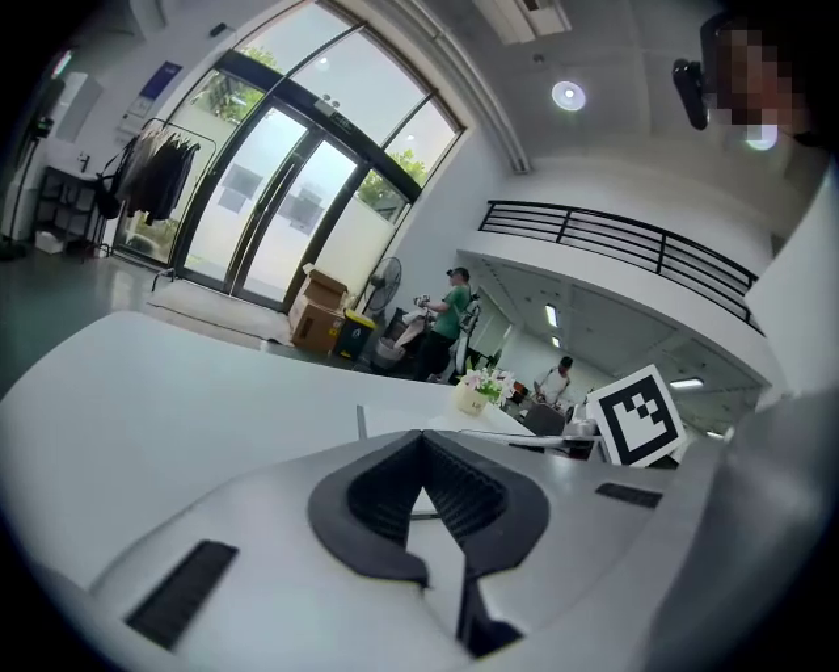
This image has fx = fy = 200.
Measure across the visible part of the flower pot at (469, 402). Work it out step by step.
Real span ≈ 11.5 cm
Opposite edges: (453, 392), (483, 409)
Span in pixels = √((483 - 453)² + (409 - 392)²) = 34 px
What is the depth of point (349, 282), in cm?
294.3
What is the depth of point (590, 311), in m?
3.26
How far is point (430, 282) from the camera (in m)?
3.55
